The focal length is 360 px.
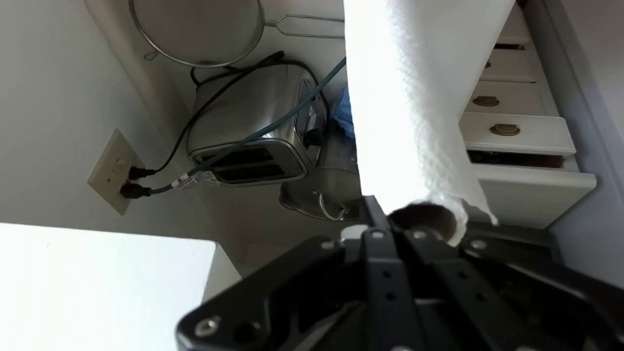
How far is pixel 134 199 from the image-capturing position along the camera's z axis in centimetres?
66.8

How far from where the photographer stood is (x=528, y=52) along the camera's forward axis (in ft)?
4.154

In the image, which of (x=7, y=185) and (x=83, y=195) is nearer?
(x=7, y=185)

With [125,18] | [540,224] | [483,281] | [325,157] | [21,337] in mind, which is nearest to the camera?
[483,281]

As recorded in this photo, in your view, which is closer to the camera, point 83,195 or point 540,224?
point 83,195

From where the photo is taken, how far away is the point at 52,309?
8.26 inches

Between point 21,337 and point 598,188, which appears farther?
point 598,188

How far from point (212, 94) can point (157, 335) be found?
0.551 m

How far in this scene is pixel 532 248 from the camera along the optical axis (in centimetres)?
109.1

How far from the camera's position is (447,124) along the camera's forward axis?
174 mm

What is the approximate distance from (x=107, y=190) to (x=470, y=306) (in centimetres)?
65.8

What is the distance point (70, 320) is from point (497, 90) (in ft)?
4.128

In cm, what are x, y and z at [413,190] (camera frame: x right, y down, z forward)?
(4.2, 0.5, 15.0)

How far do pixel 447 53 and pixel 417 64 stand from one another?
0.504 m

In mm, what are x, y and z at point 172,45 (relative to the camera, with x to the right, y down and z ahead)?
(-258, -241, 651)

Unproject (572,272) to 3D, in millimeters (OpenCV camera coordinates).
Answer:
(76, 28, 105)

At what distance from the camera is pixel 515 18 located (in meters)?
1.380

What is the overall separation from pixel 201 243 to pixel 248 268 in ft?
3.912

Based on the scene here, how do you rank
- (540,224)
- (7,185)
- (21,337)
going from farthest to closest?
(540,224), (7,185), (21,337)

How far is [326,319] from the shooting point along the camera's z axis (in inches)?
4.68

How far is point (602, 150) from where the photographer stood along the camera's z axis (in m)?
0.953

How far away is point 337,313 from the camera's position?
12.2 centimetres

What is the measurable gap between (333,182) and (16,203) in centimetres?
51.7
